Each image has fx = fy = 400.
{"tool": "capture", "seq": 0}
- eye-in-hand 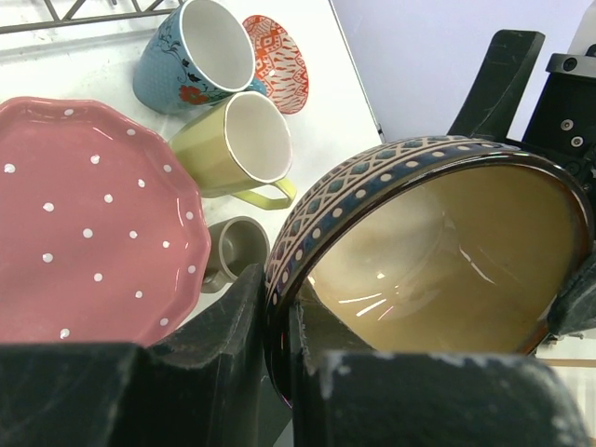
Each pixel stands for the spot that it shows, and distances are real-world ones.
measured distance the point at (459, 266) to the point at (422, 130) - 0.691 metres
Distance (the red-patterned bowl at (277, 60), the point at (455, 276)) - 0.435 metres
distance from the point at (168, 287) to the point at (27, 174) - 0.130 metres
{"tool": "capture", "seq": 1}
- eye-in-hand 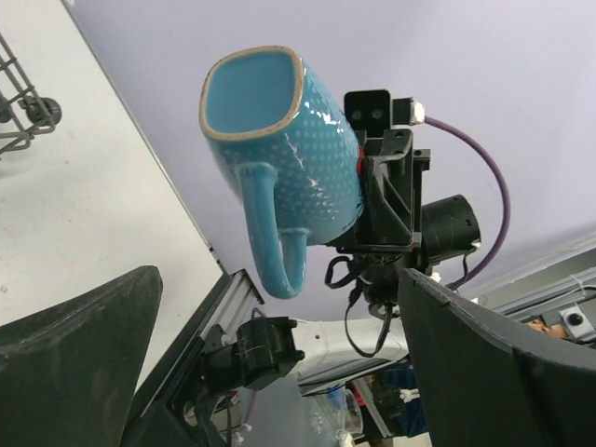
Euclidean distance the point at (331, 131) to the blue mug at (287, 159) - 0.028 metres
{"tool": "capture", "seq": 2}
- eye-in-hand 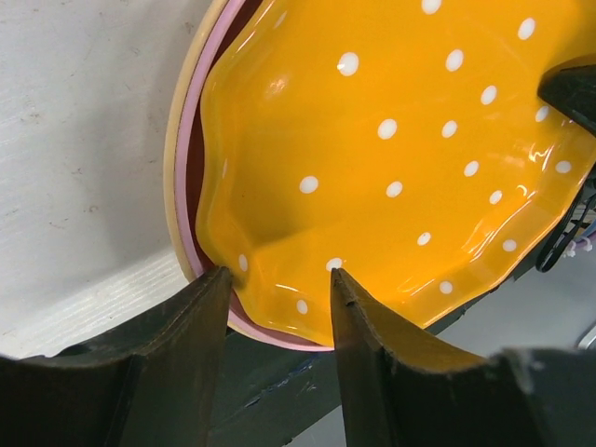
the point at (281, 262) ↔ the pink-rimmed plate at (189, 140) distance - 0.071 metres
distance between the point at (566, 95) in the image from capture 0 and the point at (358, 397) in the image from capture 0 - 0.224 metres
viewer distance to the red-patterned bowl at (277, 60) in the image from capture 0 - 0.519 metres
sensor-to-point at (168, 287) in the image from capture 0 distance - 0.328 metres
